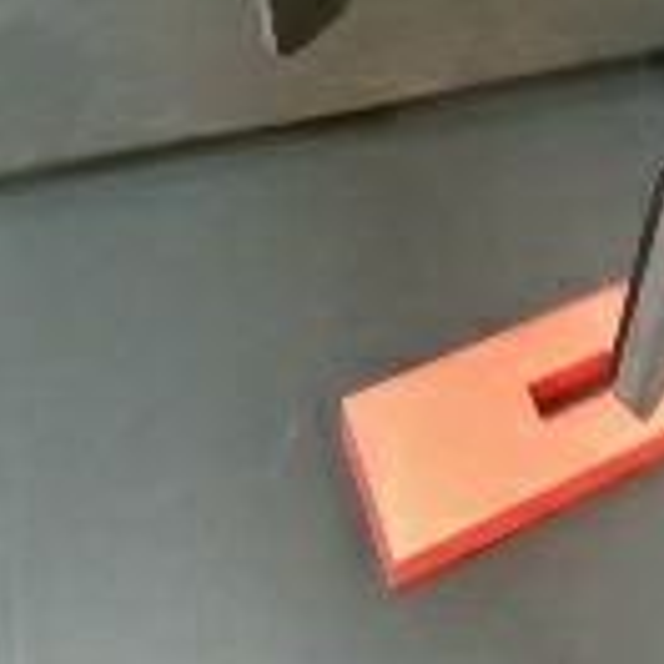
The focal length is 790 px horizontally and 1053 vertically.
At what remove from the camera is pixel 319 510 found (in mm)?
222

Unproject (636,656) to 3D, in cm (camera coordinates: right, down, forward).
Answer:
(8.1, 6.5, 20.1)

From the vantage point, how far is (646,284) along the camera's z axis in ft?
0.39

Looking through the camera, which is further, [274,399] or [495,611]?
[274,399]

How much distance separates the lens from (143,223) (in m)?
0.27

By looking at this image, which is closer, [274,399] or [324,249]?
[274,399]

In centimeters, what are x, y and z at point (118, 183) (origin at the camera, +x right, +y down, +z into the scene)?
(-7.2, -3.8, 27.7)

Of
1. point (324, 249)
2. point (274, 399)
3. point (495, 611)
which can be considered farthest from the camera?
point (324, 249)

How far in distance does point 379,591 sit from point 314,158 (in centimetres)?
12.3

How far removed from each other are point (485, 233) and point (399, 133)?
0.150 ft

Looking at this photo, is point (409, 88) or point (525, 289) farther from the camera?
point (409, 88)

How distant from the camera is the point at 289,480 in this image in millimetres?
227

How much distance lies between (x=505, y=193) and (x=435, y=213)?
0.03m

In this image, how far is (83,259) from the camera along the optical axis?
0.26 meters

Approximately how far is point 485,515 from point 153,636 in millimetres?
89

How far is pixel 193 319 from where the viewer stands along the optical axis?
0.25 m

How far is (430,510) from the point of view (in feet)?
0.67

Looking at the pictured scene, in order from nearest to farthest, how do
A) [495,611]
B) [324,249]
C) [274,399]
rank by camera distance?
1. [495,611]
2. [274,399]
3. [324,249]

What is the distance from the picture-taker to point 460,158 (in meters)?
0.28

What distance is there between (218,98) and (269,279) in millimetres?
53

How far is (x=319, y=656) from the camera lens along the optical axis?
20.4cm

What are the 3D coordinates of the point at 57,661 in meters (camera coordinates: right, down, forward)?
(-0.068, 0.062, 0.206)

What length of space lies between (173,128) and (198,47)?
2.2 centimetres
